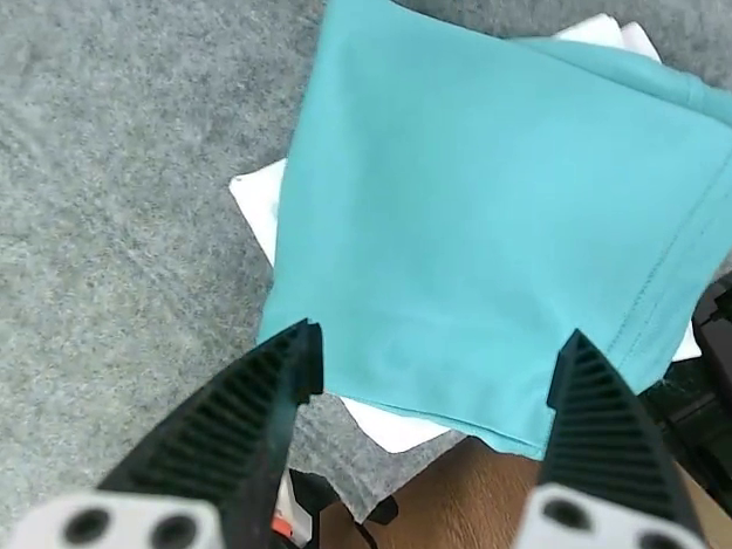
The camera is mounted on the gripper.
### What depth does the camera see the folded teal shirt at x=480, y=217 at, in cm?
approximately 20.4 centimeters

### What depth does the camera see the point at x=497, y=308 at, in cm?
approximately 21.5 centimeters

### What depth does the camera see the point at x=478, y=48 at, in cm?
approximately 18.8 centimeters

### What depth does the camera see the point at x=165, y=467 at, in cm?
approximately 8.5 centimeters

